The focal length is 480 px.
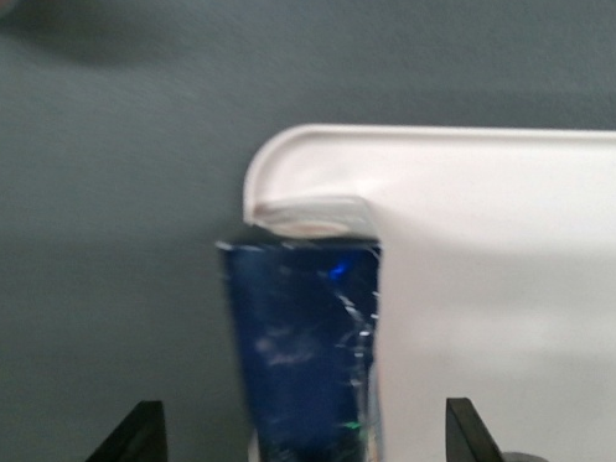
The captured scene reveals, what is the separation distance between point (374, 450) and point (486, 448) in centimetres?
7.2

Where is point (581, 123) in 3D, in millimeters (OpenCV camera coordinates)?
(124, -49, 211)

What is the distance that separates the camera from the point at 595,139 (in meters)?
0.207

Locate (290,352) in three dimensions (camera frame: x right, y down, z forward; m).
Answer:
(-0.006, 0.042, 0.166)

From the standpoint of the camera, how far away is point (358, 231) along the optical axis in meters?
0.197

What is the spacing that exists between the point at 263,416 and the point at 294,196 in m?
0.100

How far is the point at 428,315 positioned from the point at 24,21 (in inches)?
9.03

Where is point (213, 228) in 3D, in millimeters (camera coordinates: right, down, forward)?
(-45, -1, 234)

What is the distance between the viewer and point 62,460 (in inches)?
10.39

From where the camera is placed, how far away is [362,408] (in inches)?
6.68

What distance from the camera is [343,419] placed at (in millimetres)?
169

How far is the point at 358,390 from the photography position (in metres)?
0.168

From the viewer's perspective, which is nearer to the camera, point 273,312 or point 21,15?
point 273,312

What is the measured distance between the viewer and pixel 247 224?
229 mm

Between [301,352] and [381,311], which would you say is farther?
[381,311]

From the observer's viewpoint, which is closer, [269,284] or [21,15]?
[269,284]

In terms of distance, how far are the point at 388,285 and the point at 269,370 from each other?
0.081 m

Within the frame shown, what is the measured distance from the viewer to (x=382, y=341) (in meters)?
0.232

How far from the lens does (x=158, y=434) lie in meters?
0.145

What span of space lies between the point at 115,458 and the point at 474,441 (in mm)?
89
